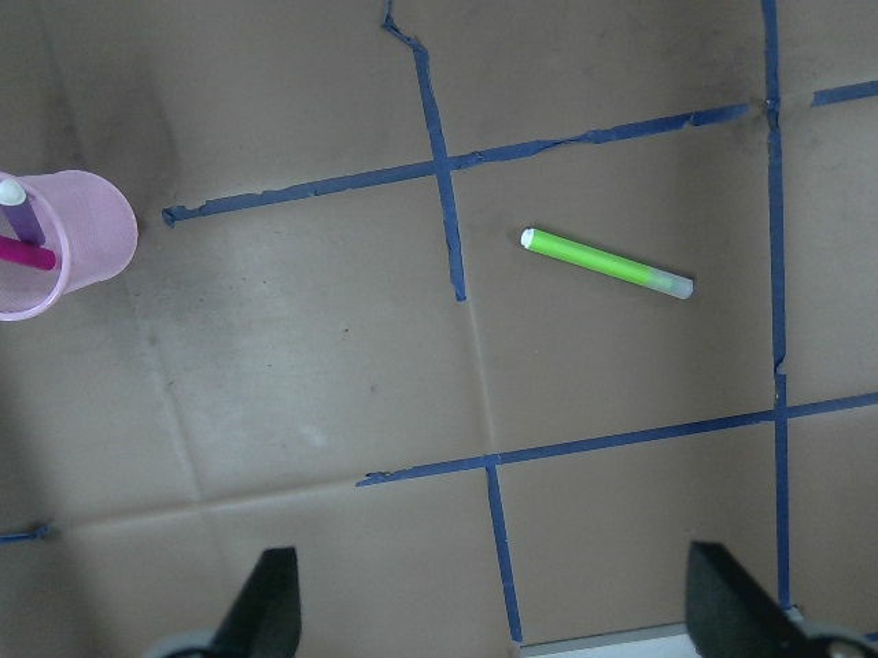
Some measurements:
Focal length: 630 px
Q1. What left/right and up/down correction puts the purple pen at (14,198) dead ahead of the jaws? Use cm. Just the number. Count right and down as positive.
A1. (-25, -11)

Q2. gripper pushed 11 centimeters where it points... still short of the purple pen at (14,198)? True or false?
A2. True.

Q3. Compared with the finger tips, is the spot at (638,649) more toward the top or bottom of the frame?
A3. Bottom.

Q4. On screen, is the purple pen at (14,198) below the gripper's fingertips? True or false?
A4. False.

